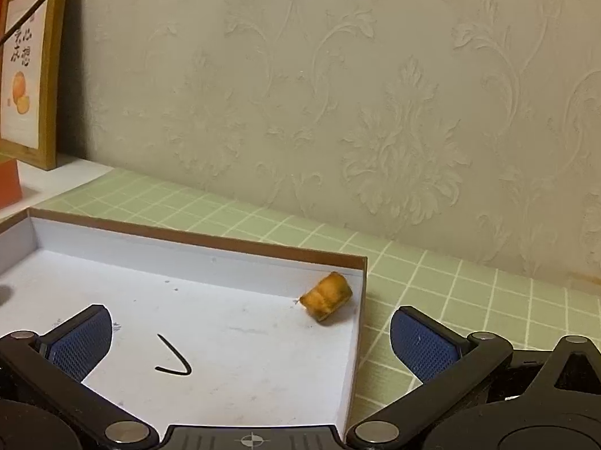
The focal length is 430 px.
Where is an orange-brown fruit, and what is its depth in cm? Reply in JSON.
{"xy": [328, 295], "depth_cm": 29.7}
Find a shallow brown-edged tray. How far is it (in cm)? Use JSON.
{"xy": [195, 238], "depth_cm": 35.2}
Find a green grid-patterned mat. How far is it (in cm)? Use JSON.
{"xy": [451, 269], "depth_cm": 37.3}
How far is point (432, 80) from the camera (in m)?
0.377
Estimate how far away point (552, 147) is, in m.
0.327
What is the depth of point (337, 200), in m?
0.480
